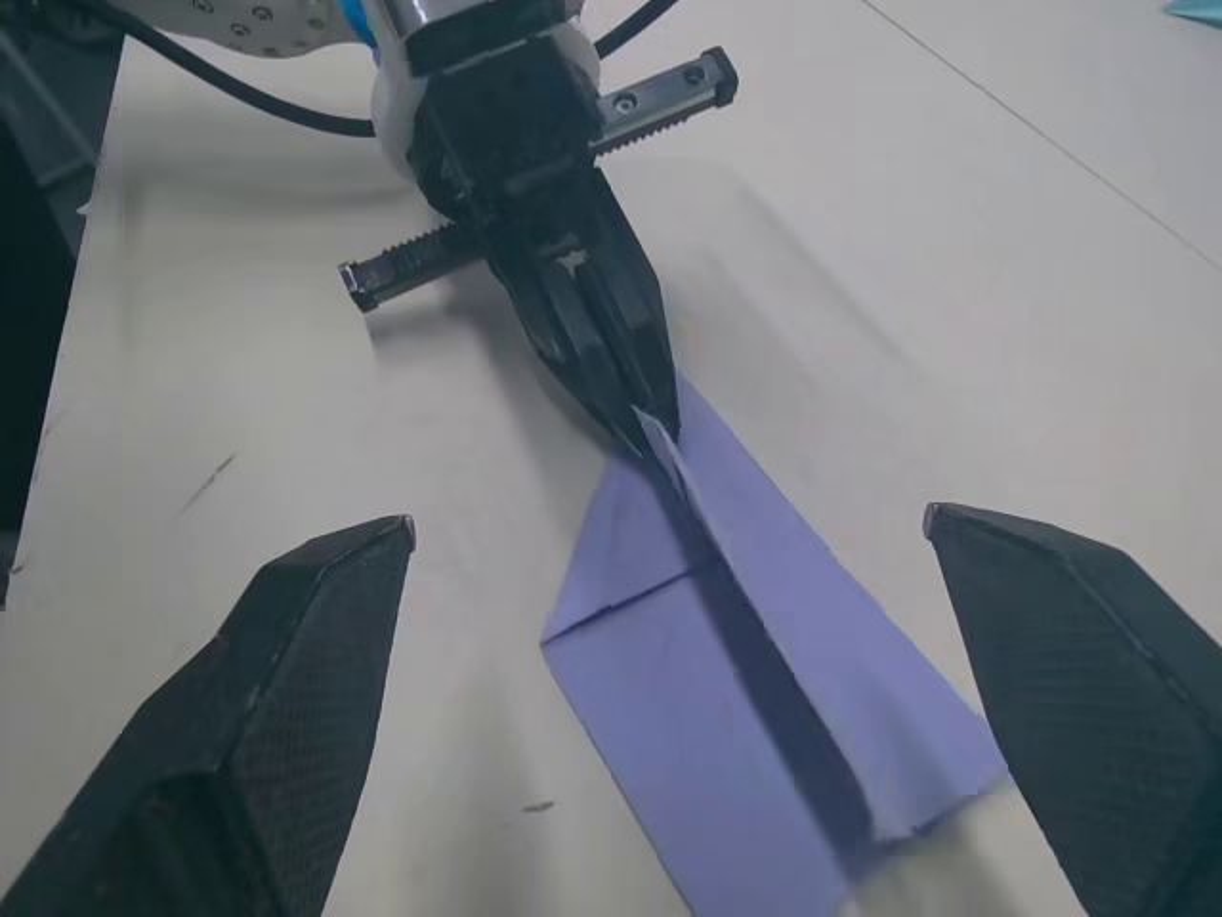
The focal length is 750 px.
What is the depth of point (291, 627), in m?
0.066
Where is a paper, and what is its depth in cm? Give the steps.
Position in the image: (774, 730)
Edges: (585, 524), (878, 862)
Size in the image = sqrt((878 - 585)**2 + (862 - 524)**2) = 447 px
Real size ~ 10.1 cm
Distance = focal length * real size / size in the image = 750 * 10.1 / 447 = 16.9 cm
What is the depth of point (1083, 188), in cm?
31.6
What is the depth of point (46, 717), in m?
0.164
